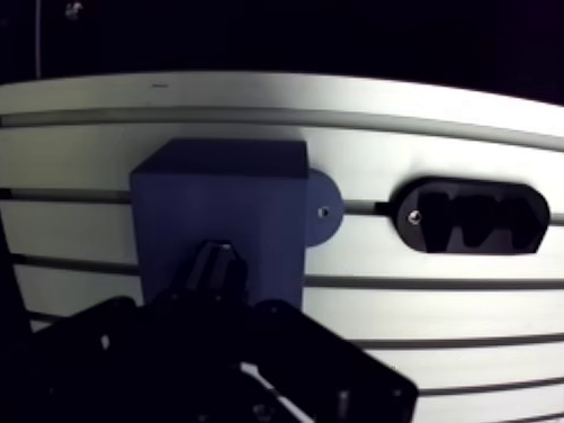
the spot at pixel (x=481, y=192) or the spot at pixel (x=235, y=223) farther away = The spot at pixel (x=481, y=192).
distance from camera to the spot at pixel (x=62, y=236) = 263 mm.
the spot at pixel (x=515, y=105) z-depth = 219 mm.
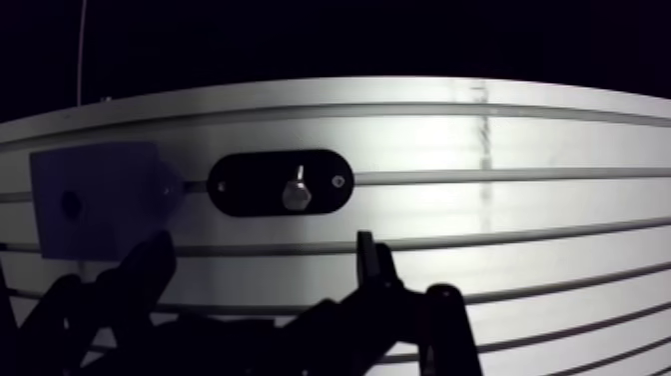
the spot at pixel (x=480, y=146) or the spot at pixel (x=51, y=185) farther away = The spot at pixel (x=480, y=146).
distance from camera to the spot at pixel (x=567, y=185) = 276 mm.
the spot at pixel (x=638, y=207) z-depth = 278 mm.
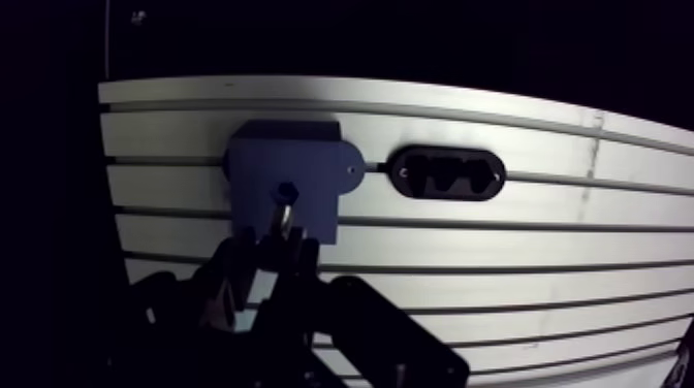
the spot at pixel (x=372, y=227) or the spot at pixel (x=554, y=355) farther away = The spot at pixel (x=554, y=355).
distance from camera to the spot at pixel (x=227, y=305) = 133 mm.
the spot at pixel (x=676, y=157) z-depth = 330 mm.
